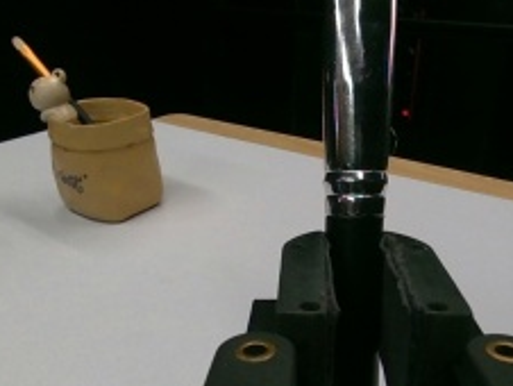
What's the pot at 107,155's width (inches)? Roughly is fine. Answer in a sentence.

A grasp on the pot at 107,155 requires a jaw opening of about 3 inches.

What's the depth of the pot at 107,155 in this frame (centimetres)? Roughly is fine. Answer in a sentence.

The depth of the pot at 107,155 is 35 centimetres.

